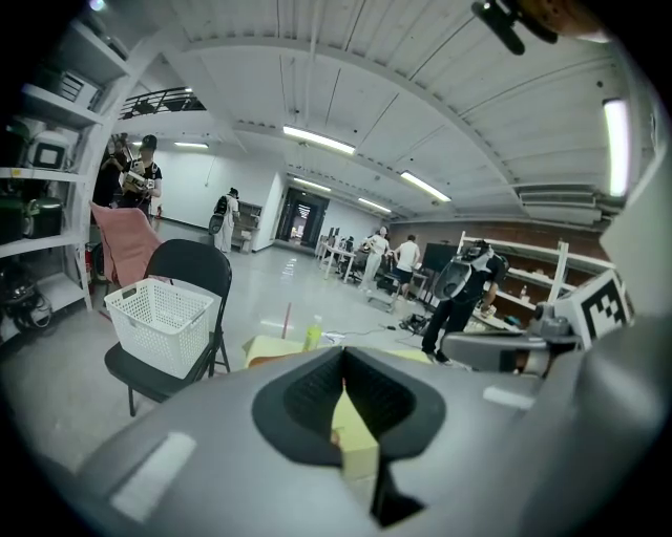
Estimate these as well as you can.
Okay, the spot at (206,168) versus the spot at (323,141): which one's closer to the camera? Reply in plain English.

Between the spot at (206,168) and the spot at (323,141), the lens is nearest to the spot at (323,141).

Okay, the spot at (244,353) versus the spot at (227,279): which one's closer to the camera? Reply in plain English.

Between the spot at (244,353) and the spot at (227,279), the lens is nearest to the spot at (227,279).

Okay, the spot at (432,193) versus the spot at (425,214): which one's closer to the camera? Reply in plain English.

Between the spot at (432,193) and the spot at (425,214), the lens is nearest to the spot at (432,193).

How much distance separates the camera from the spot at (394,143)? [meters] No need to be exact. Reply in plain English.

From where the picture was taken, the spot at (394,143) is about 2.2 m away.

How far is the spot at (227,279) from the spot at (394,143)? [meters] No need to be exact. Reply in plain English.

distance from the spot at (227,279) to the spot at (394,143) is roughly 3.0 m

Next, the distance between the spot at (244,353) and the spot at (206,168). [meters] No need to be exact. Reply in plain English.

distance from the spot at (244,353) to the spot at (206,168) is roughly 5.0 m

